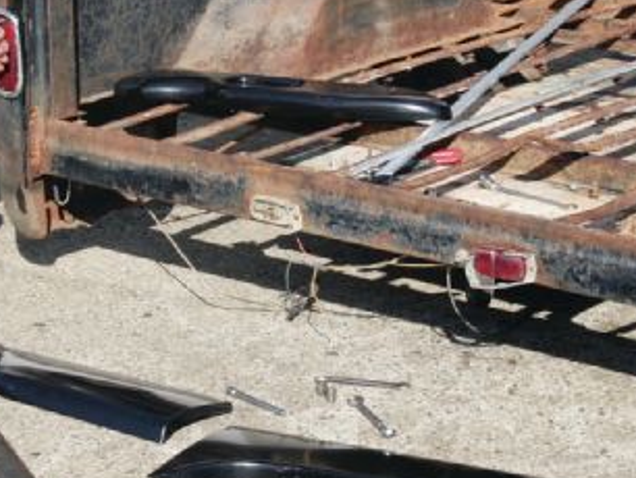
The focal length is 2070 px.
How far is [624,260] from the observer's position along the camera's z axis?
4.24 m

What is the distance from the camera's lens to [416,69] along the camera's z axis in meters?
5.95

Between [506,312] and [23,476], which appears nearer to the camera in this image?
[23,476]

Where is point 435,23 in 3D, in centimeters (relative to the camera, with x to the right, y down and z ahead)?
(34, -63, 602)

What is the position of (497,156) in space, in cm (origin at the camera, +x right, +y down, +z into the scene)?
(44, -20, 504)

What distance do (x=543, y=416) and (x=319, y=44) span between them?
4.45ft

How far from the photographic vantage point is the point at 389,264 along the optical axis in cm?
561

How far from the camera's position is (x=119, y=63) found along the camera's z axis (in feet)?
17.6

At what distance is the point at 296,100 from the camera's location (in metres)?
5.10

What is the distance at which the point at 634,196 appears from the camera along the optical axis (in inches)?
183

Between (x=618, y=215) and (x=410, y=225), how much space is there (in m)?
0.48

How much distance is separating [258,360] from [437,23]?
1.40m

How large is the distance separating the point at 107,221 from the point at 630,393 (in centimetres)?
189

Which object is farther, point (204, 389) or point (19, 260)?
point (19, 260)

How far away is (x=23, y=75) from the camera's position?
508 cm

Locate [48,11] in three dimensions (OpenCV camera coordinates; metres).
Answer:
(-0.66, -0.56, 5.07)

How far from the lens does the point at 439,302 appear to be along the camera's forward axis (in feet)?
17.9

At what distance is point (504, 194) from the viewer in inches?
210

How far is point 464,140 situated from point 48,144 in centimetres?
104

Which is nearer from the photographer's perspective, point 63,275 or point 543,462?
point 543,462

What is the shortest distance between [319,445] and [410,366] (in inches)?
21.0
